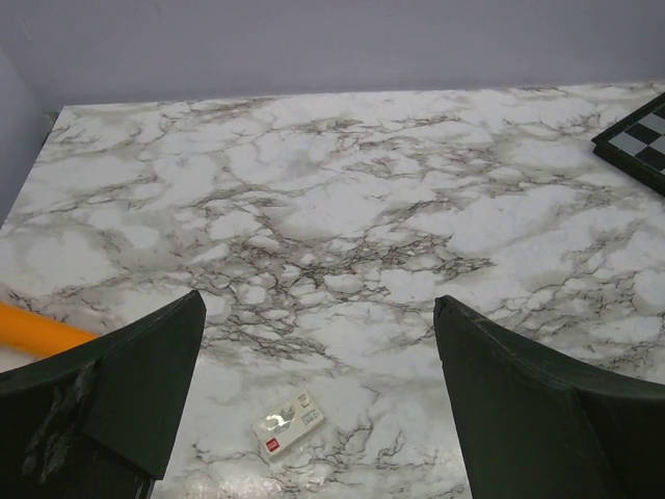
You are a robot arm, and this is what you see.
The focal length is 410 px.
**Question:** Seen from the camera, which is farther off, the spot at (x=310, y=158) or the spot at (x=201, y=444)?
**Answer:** The spot at (x=310, y=158).

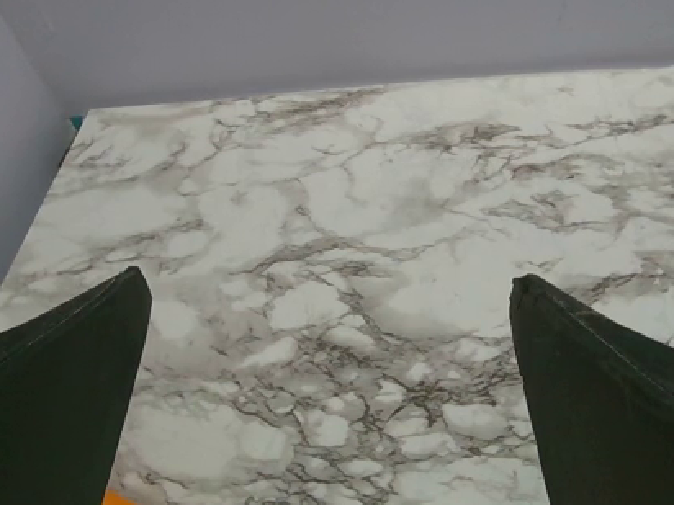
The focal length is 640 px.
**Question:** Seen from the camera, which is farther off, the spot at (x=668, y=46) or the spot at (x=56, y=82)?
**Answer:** The spot at (x=56, y=82).

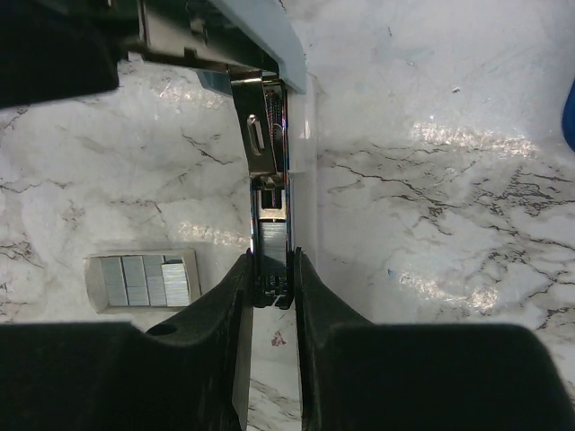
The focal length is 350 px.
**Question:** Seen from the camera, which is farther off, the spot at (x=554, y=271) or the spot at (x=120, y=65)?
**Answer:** The spot at (x=120, y=65).

